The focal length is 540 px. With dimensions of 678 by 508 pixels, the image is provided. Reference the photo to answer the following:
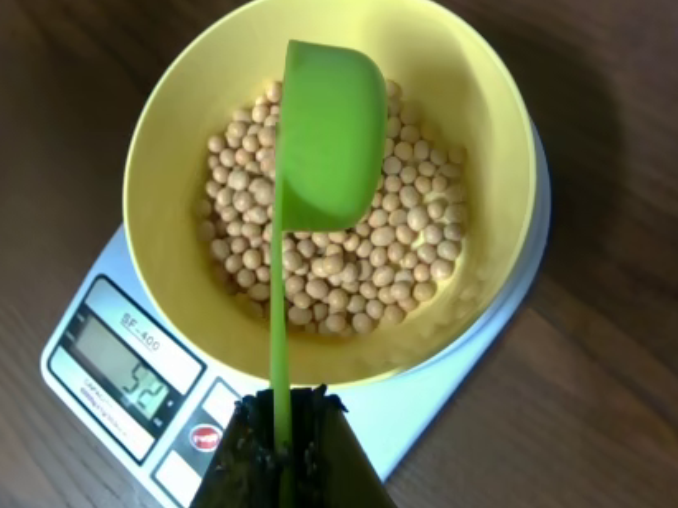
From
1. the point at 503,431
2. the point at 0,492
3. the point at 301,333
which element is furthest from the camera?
the point at 0,492

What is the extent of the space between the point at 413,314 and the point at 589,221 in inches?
3.40

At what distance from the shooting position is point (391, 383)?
7.79 inches

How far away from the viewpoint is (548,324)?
0.706ft

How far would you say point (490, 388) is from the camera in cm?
21.5

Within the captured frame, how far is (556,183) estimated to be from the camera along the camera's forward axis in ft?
0.732

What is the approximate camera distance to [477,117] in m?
0.167

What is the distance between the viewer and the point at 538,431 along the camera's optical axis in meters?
0.210

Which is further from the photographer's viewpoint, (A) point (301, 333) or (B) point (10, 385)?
(B) point (10, 385)

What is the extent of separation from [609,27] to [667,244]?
0.295 feet

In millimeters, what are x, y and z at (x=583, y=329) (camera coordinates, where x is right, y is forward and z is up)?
(90, 213, -28)

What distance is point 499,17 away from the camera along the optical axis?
0.781ft

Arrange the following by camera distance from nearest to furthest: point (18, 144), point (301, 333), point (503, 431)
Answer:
1. point (301, 333)
2. point (503, 431)
3. point (18, 144)

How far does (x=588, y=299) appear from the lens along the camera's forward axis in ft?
0.704

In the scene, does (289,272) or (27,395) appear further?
(27,395)

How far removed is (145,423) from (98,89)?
0.175m

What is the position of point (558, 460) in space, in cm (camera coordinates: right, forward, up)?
(8.0, 20.8, -7.6)

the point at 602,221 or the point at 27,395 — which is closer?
the point at 602,221

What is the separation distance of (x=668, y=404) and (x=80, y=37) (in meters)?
0.320

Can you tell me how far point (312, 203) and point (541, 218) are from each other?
101 mm

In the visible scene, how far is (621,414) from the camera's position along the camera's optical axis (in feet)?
0.678

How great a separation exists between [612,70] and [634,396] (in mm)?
126

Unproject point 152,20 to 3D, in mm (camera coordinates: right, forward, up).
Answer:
(-98, 272, 123)
